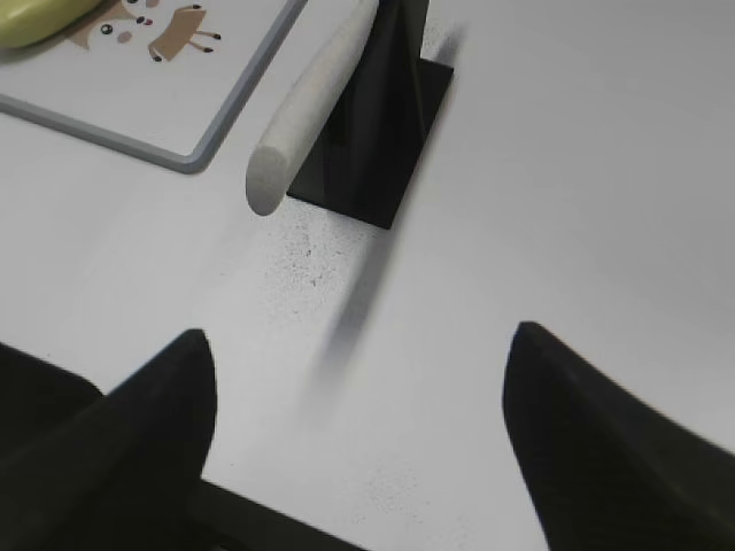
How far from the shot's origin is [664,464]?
7.2cm

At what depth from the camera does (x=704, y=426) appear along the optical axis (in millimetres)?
333

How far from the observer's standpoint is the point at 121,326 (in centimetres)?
34.5

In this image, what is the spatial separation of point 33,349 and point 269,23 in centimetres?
29.6

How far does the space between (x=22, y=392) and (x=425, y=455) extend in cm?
22.8

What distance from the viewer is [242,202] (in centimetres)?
38.9

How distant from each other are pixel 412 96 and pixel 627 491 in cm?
33.3

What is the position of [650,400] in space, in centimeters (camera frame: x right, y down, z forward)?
(16.7, 8.7, 33.8)

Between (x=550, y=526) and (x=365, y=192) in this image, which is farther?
(x=365, y=192)

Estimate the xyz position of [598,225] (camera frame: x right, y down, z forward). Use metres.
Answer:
(0.158, -0.020, 0.391)

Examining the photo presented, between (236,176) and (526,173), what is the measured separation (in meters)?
0.208

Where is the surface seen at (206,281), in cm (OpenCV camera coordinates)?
(-10.5, 1.8, 36.1)

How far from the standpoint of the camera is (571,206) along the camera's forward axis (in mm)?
397

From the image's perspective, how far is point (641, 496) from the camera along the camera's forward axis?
0.073m

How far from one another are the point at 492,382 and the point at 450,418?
0.034 m

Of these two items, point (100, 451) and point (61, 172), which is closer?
point (100, 451)

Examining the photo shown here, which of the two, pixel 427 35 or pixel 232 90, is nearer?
pixel 232 90

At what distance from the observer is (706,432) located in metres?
0.331

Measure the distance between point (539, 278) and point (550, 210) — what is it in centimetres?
5.4

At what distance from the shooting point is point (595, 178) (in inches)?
16.06

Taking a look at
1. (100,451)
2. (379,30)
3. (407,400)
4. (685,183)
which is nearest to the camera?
(100,451)

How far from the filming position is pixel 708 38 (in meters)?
0.474

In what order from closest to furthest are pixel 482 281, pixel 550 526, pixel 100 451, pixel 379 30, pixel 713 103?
pixel 100 451 → pixel 550 526 → pixel 379 30 → pixel 482 281 → pixel 713 103
